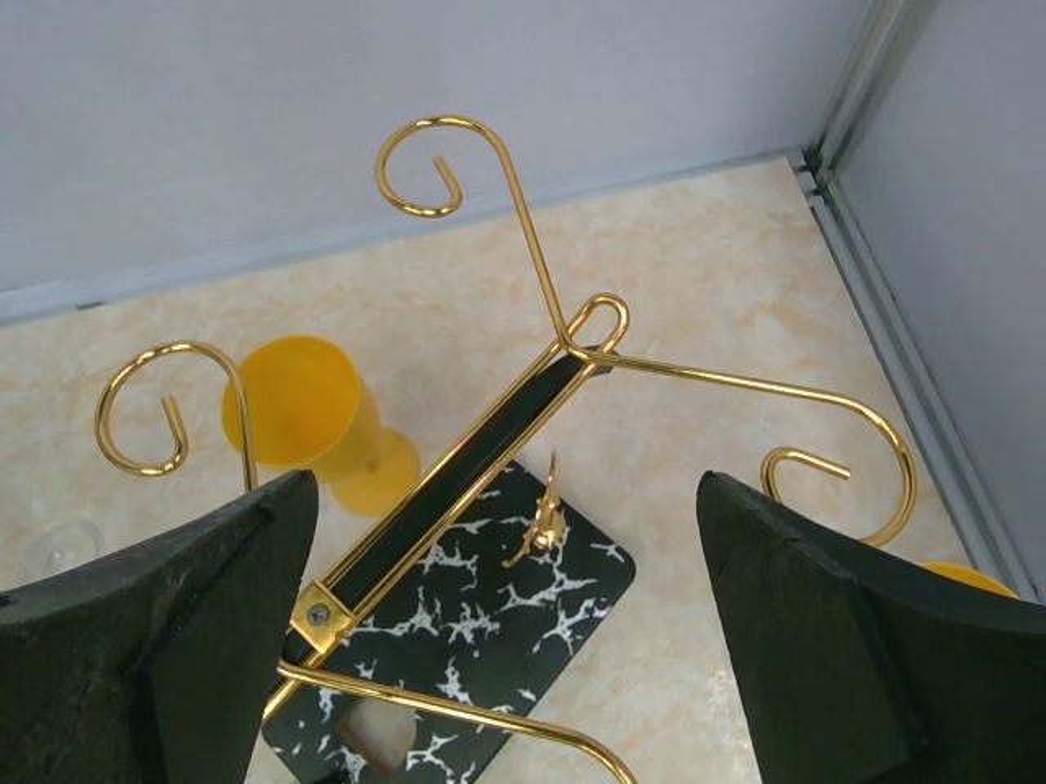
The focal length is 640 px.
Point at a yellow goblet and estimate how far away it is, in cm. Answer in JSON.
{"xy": [314, 409], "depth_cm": 42.1}
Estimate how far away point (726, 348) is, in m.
0.538
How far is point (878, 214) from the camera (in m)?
0.585
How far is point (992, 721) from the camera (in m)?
0.060
